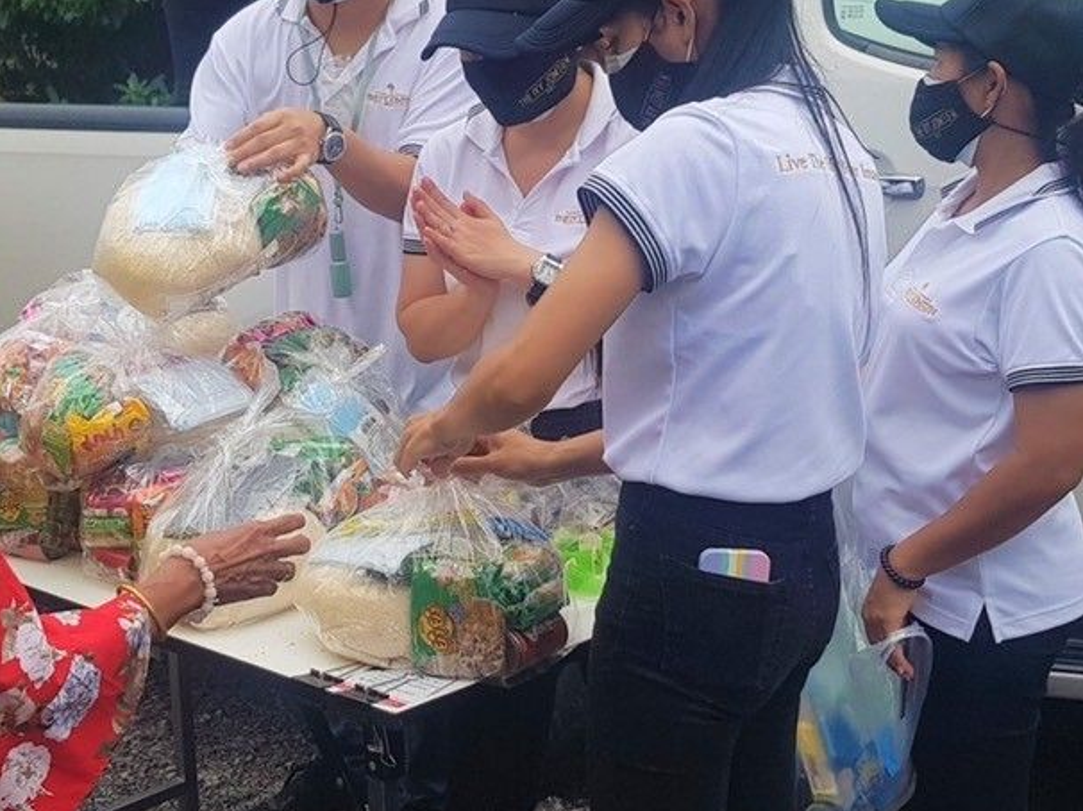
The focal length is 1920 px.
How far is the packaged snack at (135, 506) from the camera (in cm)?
282.0
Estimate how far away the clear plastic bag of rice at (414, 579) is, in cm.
245.1
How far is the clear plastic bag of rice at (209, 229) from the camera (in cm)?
292.0
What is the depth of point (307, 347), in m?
3.127
